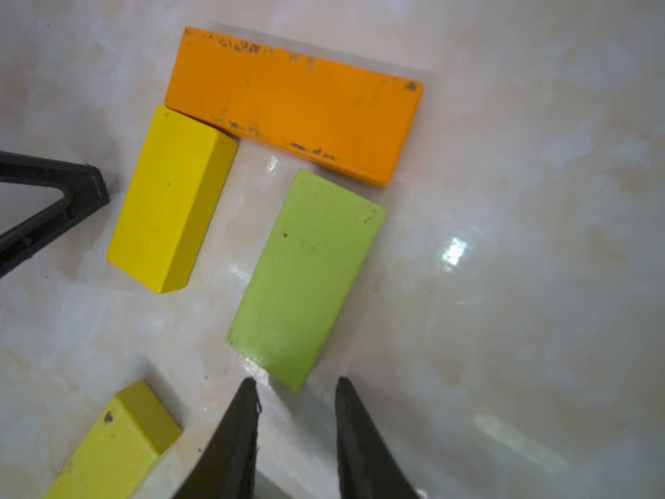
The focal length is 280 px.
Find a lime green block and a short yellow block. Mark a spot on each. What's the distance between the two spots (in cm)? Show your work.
Lime green block: pixel (327, 224), depth ≈ 8.5 cm
Short yellow block: pixel (189, 153), depth ≈ 10.0 cm
Gap across the image ≈ 5.4 cm
Depth gap = 10.0 − 8.5 = 1.5 cm
Total distance = √(gap across the image² + depth gap²) = √(5.4² + 1.5²) = 5.6 cm
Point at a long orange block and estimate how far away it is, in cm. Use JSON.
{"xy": [333, 111], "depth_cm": 8.6}
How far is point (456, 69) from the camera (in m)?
0.09
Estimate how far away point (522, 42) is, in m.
0.08
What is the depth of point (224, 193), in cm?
11.2
